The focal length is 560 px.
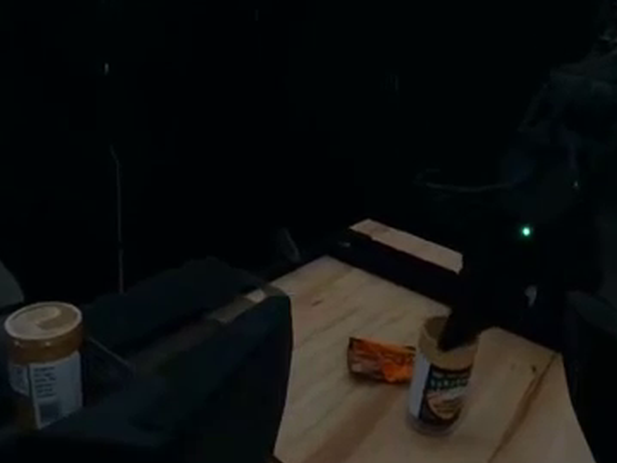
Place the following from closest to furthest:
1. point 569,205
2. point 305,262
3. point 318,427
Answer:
point 569,205, point 318,427, point 305,262

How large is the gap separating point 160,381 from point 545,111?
468mm

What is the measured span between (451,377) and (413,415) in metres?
0.07

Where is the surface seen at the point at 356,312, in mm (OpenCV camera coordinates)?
(68, 112, 771)

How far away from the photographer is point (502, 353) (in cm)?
70.2

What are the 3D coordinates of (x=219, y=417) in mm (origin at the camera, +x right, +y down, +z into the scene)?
(-11, 23, 72)

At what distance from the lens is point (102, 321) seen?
1.984ft

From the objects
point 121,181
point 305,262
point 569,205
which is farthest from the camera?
point 121,181

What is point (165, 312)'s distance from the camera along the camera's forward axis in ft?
2.17

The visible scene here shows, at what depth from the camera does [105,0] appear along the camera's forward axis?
155.6 centimetres

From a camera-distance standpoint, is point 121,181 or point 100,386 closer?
point 100,386

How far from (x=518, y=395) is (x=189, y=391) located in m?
0.64

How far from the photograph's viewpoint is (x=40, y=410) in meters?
0.50

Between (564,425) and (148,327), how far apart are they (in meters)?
0.47

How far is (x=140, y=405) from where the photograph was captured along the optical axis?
0.218 ft

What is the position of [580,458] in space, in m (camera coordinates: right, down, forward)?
(0.279, 0.234, 0.543)

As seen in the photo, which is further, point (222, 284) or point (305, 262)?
point (305, 262)

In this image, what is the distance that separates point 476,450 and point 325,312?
28.4 cm

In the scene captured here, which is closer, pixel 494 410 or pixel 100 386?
pixel 100 386

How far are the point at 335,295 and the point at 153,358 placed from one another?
0.921ft

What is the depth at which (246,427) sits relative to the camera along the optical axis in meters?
0.08

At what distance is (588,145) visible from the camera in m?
0.43

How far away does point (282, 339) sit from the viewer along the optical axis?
0.322ft
